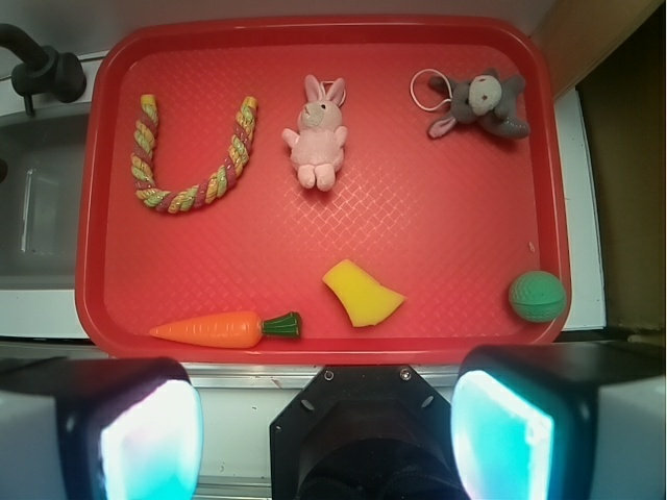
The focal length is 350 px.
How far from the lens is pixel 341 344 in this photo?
26.6 centimetres

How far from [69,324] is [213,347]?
14.2 cm

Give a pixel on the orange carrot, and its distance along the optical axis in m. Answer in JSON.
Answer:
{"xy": [223, 329], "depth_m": 0.259}

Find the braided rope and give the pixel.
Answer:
(188,199)

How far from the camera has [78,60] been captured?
0.30 m

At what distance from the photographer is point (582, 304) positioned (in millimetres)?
288

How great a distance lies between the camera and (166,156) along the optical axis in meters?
0.29

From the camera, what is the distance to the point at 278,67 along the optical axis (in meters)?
0.30

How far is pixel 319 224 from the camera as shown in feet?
0.93

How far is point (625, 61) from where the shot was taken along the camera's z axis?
246 mm

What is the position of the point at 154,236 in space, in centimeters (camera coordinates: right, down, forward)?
(-13.7, -1.5, 28.7)

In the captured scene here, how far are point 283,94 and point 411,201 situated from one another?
145 mm

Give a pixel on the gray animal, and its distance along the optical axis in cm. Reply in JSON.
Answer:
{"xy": [482, 106], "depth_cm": 26.1}

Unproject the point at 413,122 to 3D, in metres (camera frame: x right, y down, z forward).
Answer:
(0.083, -0.114, 0.291)

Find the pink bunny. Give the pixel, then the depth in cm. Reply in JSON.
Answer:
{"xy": [319, 147], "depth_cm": 26.3}

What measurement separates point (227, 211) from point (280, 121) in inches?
3.57

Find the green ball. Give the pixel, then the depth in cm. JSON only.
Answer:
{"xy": [537, 295], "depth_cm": 24.9}

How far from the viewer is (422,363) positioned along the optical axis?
0.26m

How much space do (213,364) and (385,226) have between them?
0.594ft

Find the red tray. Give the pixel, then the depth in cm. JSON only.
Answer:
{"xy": [313, 286], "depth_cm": 27.8}
